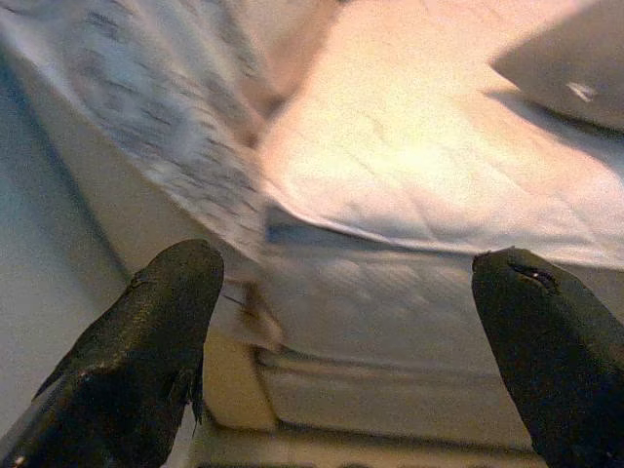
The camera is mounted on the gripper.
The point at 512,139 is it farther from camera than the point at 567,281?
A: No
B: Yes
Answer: B: Yes
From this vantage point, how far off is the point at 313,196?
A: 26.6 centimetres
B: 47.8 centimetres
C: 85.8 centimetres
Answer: B: 47.8 centimetres
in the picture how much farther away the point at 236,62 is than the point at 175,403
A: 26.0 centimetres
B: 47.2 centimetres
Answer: B: 47.2 centimetres
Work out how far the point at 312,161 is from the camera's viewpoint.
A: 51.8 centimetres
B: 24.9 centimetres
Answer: A: 51.8 centimetres
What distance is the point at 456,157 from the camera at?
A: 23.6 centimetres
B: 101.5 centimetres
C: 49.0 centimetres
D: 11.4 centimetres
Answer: C: 49.0 centimetres
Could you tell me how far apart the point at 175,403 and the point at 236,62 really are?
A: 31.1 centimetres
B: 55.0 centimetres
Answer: B: 55.0 centimetres
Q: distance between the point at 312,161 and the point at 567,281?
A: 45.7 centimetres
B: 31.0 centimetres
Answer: A: 45.7 centimetres
